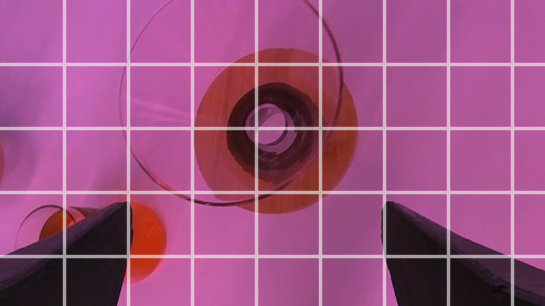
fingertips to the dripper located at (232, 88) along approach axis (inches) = 6.4
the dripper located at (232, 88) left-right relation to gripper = left
